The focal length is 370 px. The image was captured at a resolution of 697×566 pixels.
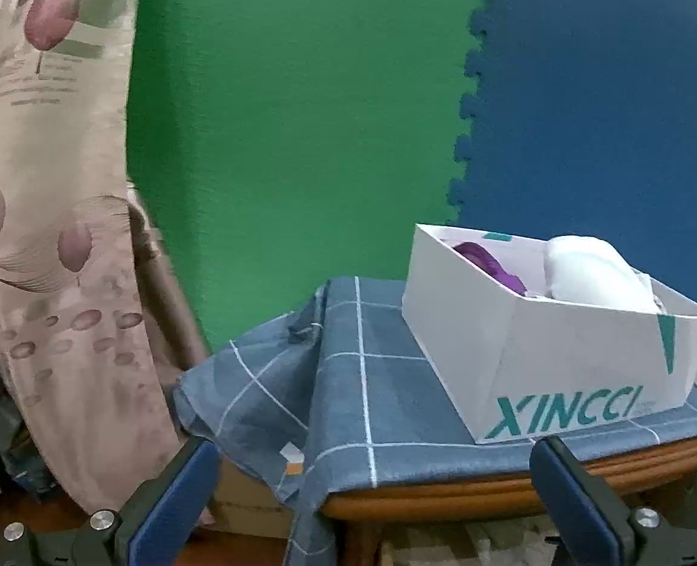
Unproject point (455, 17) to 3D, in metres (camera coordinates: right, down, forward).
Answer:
(0.154, -0.424, 0.455)

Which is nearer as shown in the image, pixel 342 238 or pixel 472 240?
pixel 472 240

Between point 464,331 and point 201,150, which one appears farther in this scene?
point 201,150

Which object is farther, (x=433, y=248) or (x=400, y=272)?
(x=400, y=272)

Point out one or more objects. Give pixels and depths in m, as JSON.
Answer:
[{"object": "checked cloth", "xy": [354, 380], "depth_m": 0.303}, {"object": "white box", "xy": [527, 356], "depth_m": 0.211}]

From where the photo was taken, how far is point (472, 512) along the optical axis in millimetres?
200

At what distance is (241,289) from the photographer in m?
0.66

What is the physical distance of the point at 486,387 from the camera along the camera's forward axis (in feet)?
0.74

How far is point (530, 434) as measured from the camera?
0.24 meters

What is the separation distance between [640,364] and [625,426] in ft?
0.20

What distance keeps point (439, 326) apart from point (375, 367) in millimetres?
68

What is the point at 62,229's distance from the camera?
41.4 centimetres

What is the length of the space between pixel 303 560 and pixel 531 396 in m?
0.23

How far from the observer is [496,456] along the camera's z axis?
0.21 metres

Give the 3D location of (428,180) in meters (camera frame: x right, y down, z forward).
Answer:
(0.127, -0.169, 0.580)

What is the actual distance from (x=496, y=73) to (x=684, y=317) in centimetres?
45.6

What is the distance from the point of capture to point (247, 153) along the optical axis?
0.59 m

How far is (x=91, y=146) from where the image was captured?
0.43 m
